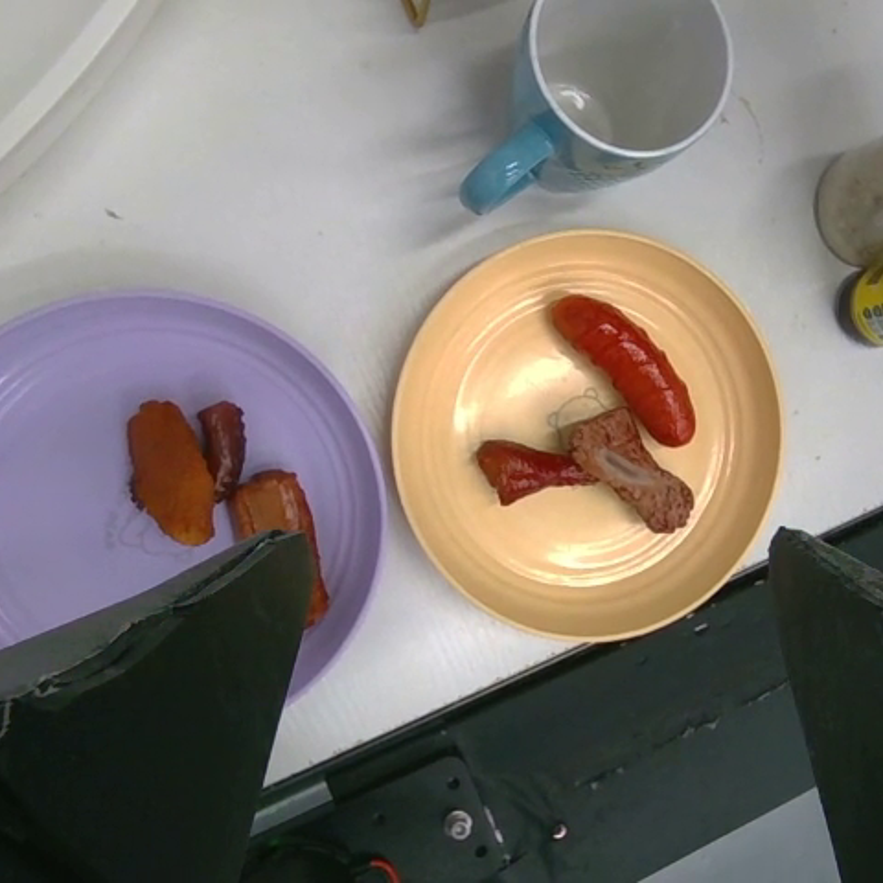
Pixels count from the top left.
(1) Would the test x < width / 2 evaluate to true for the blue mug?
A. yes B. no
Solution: B
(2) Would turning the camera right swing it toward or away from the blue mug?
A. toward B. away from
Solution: A
